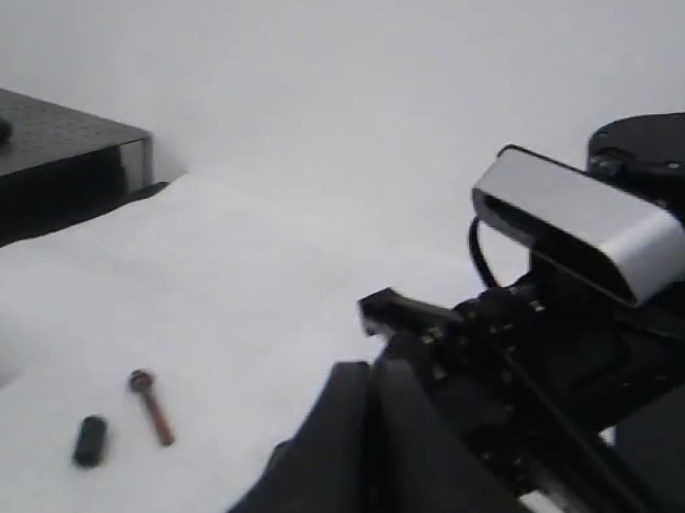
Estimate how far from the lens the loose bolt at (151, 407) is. 18.8 inches
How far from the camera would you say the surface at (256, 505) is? 2.9 inches
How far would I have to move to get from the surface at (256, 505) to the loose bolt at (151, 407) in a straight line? 17.0 inches
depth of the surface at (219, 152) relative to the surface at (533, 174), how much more 26.6 inches
